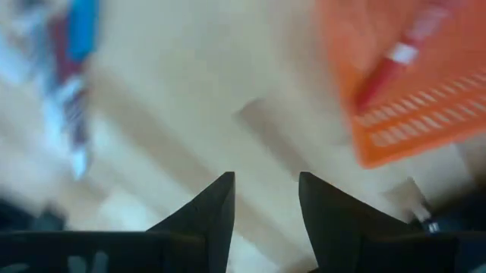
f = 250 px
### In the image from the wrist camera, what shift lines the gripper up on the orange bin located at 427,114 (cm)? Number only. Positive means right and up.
(+11.6, +1.2)

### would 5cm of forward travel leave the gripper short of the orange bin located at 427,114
Yes

